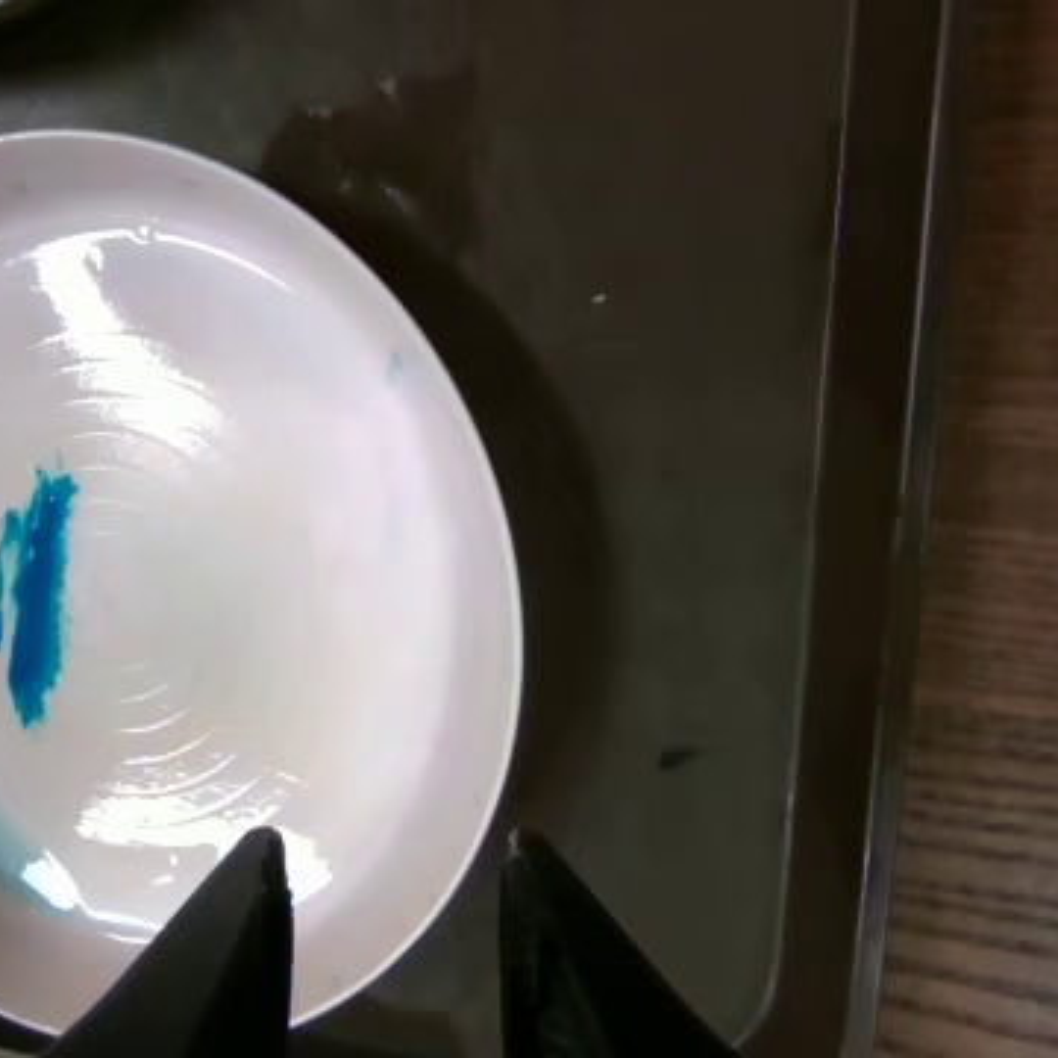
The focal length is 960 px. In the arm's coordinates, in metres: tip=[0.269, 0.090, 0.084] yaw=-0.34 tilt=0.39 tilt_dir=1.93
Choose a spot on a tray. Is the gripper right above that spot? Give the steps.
Tray: at (697, 442)
Where the gripper would land: (511, 663)
Offset right in the picture ≈ 0.030 m
Offset up in the picture ≈ 0.040 m
Picture right, in the arm's axes = (cos(yaw), sin(yaw)) = (cos(-0.34), sin(-0.34)) = (0.943, -0.333)
Picture up, in the arm's axes = (-sin(yaw), cos(yaw)) = (0.333, 0.943)
Move = offset right × picture right + offset up × picture up = 0.030 × (0.943, -0.333) + 0.040 × (0.333, 0.943) = (0.042, 0.028) m
Target = tip + move = (0.269, 0.090) + (0.042, 0.028) = (0.311, 0.118) m
Length of the move = √(0.042² + 0.028²) = 0.050 m
Lined up (within 0.02 m)? 0.050 ≥ 0.02, so no
